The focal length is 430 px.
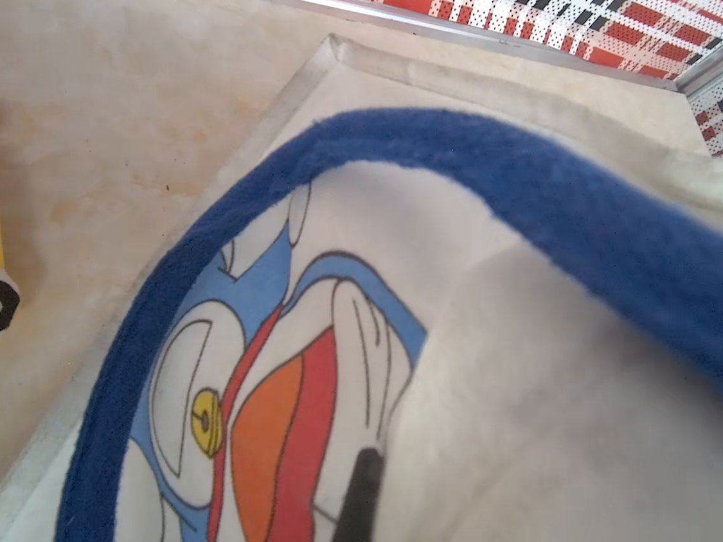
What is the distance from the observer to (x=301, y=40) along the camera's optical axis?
17.98 inches

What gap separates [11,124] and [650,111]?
2.654ft

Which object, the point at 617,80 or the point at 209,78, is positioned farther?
the point at 617,80

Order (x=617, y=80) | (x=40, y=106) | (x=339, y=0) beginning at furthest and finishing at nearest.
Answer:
1. (x=617, y=80)
2. (x=339, y=0)
3. (x=40, y=106)

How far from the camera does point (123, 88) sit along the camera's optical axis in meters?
0.37

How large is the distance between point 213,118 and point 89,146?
0.10 meters

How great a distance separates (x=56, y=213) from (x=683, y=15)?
2.770 feet

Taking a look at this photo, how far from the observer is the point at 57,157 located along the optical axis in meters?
0.34

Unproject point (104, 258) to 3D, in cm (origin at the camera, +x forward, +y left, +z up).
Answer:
(32.9, 18.9, 1.0)

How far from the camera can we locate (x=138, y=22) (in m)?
0.40

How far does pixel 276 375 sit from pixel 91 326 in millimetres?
240

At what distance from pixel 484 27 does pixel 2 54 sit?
22.06 inches

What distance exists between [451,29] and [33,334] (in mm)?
548

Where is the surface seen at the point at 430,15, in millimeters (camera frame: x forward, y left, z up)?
(572, -98, 336)

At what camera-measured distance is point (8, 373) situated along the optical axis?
0.960 feet

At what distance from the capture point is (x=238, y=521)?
133mm

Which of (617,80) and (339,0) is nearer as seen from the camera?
(339,0)

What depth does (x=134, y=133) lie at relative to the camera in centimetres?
36.4

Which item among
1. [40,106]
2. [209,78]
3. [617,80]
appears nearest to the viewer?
[40,106]

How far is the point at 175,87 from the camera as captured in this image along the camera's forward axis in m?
0.39

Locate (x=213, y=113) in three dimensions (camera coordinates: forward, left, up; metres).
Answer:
(0.396, 0.137, 0.138)

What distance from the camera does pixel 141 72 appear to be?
381mm
